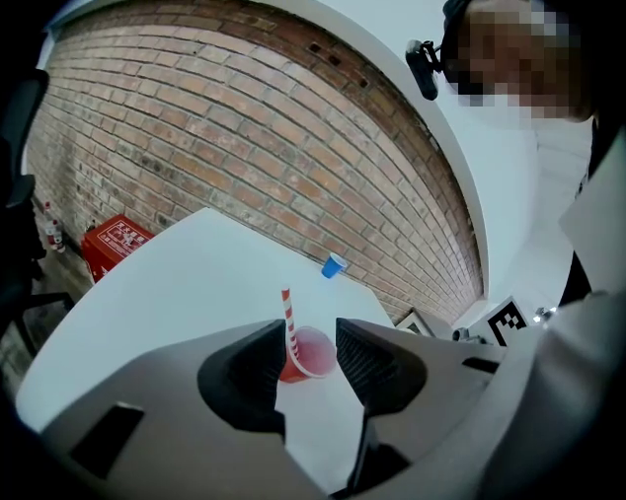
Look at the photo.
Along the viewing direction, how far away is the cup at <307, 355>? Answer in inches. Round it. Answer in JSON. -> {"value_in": 8}
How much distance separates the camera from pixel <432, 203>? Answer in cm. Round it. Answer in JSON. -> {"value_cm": 60}
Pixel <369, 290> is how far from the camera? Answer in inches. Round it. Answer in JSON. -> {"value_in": 29}
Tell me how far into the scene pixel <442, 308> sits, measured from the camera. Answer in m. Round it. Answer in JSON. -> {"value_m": 1.26}
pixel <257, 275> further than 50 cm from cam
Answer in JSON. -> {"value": false}
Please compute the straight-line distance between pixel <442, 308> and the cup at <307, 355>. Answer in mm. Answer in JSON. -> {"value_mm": 1832}
